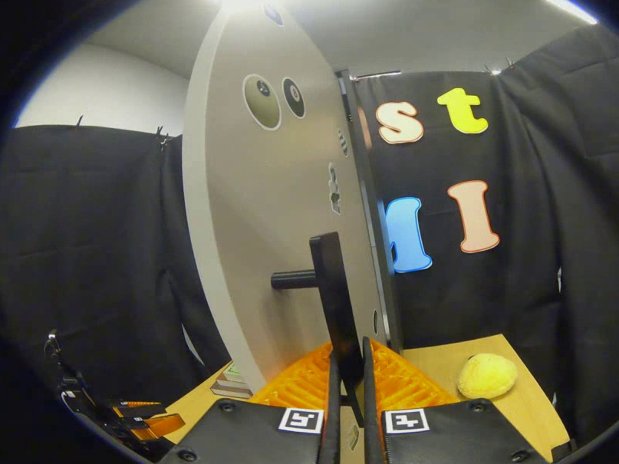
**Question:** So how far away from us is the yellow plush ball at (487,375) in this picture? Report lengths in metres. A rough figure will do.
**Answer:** About 0.40 metres

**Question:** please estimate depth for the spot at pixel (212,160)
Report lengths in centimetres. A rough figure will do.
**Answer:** About 10 centimetres

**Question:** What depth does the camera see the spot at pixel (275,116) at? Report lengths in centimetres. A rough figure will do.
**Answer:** About 15 centimetres

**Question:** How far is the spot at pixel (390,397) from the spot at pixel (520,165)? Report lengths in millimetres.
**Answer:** About 1053 millimetres

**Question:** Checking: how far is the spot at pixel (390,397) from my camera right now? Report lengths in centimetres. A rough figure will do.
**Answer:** About 7 centimetres

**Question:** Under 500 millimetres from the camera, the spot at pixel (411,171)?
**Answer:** No

